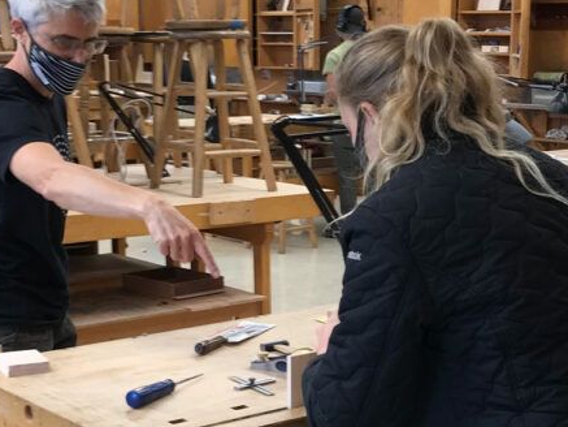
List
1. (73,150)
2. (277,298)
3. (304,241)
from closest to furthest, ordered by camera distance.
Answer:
(73,150)
(277,298)
(304,241)

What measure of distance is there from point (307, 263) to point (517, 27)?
2.97m

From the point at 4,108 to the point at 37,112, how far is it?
71mm

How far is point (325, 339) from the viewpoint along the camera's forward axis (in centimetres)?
169

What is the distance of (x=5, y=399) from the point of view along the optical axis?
1865 mm

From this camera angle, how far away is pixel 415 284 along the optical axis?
1415 millimetres

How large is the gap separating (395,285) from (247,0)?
10297 millimetres

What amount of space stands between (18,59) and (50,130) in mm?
174

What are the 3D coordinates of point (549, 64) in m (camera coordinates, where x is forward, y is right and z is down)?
(8.64, 2.22, -1.25)

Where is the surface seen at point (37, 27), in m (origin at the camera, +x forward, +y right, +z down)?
(2.24, -0.53, -0.40)

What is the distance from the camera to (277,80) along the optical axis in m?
11.6

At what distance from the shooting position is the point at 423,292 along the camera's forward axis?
1418mm

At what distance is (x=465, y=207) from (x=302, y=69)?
30.7 feet

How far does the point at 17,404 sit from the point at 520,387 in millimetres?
896

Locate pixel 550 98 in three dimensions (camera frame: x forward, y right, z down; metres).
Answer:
(8.27, 2.13, -0.92)

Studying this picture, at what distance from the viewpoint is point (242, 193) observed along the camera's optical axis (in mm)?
4100

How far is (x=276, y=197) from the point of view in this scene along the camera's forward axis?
13.3 ft

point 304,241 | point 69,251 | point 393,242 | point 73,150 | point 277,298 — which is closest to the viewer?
point 393,242

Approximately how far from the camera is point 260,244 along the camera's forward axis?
413 centimetres

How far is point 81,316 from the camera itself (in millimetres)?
3602

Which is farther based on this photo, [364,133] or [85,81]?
[85,81]

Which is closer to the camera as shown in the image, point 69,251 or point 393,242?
point 393,242
